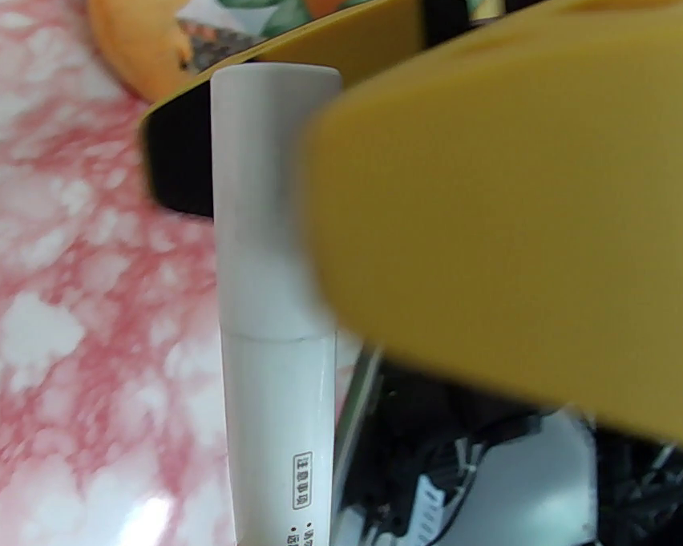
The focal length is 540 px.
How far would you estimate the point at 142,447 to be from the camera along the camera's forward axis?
0.847ft

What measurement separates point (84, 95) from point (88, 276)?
0.141m

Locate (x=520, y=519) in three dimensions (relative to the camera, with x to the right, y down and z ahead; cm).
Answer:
(21.1, 27.4, 54.4)

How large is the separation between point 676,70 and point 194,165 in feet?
0.219

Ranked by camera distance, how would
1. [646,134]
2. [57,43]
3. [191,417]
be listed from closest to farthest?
[646,134] → [191,417] → [57,43]

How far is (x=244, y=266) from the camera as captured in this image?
61 mm

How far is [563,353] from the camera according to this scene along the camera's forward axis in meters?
0.034

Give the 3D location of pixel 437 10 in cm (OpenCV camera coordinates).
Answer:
(2.0, -5.3, 9.8)

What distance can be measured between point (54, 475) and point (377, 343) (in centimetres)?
24.0

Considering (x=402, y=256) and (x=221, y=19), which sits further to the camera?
(x=221, y=19)

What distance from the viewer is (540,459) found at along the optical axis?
0.651 meters

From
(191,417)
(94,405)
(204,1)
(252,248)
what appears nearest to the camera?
(252,248)

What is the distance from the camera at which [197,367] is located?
0.310 metres

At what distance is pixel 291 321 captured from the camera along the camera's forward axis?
0.063 metres

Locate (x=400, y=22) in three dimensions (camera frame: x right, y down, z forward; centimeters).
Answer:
(1.2, -4.7, 9.3)

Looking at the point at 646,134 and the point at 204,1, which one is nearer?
the point at 646,134

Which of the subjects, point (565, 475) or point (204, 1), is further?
point (565, 475)

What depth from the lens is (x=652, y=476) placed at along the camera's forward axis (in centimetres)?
273.3

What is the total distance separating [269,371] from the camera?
0.064 m

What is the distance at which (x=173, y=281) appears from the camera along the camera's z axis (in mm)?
324

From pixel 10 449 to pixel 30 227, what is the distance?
12.2 centimetres

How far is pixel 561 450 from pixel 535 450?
0.392 ft

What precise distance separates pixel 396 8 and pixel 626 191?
0.077 m
